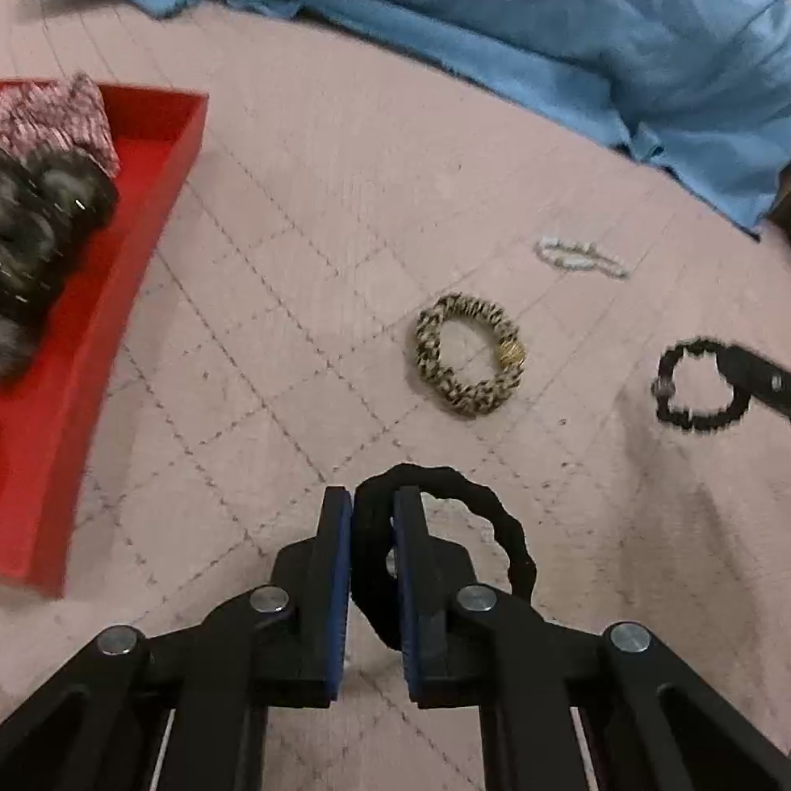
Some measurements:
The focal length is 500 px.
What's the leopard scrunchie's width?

Around 0.053 m.

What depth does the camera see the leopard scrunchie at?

Around 0.202 m.

